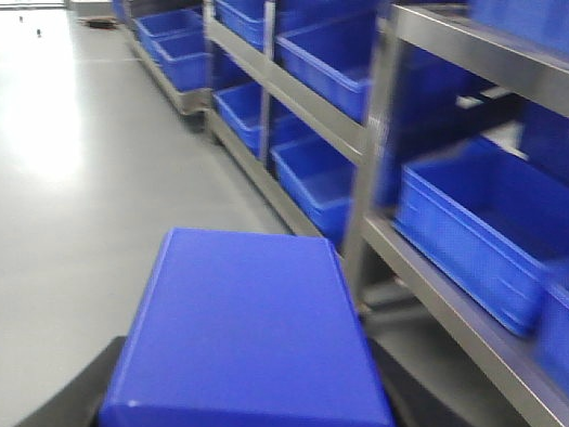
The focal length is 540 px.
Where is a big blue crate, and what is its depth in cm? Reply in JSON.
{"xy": [244, 409], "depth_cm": 8.5}
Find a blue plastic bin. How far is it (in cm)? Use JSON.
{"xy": [237, 102], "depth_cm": 242.9}
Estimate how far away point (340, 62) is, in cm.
173.8
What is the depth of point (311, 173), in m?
1.935
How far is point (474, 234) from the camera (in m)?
1.073
